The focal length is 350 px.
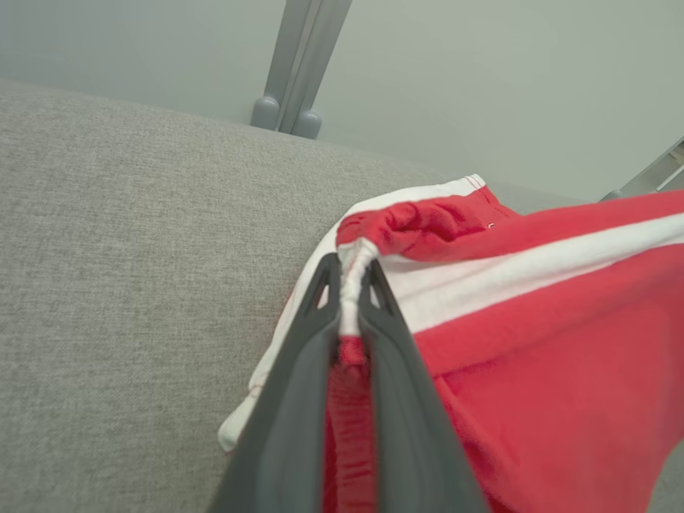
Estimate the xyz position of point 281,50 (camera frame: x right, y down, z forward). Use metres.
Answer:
(-0.085, -0.293, 0.478)

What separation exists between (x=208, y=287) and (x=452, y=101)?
579mm

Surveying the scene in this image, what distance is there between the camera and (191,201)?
18.1 centimetres

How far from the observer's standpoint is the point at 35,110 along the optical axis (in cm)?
18.4

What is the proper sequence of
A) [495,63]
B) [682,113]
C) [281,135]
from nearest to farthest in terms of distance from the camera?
1. [281,135]
2. [495,63]
3. [682,113]

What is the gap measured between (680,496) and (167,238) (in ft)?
1.014

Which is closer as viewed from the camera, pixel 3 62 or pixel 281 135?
pixel 281 135

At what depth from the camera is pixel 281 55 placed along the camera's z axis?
484mm

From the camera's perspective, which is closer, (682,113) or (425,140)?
(425,140)

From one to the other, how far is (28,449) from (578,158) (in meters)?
0.984

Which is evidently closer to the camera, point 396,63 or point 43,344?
point 43,344

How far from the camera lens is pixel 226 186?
0.652 ft

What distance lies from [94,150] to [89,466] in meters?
0.153

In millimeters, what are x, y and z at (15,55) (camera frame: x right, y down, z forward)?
(-410, -252, 401)

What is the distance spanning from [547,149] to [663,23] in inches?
10.74

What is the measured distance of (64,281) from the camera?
0.130 m

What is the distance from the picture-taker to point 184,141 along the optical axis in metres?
0.214

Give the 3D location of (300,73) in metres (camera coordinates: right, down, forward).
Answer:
(-0.062, -0.274, 0.507)

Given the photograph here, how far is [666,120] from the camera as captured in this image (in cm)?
75.3

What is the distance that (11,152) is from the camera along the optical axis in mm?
158

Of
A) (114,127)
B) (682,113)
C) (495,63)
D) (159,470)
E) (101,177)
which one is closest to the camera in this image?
(159,470)

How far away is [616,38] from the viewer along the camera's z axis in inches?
21.89

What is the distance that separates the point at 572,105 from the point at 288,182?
692mm
